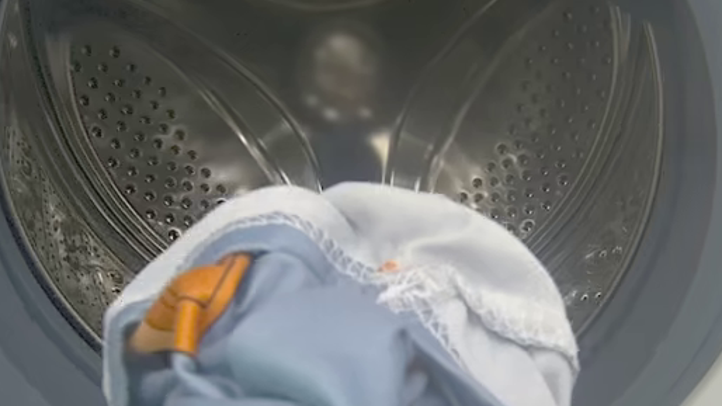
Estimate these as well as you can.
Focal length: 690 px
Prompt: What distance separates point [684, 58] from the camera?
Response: 0.239 m

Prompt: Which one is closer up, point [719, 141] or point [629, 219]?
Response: point [719, 141]

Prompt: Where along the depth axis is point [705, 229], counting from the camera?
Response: 0.250 m

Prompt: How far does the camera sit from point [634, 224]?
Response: 0.293 m

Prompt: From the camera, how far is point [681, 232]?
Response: 0.263 m

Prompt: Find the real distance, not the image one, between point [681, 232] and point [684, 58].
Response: 0.067 m

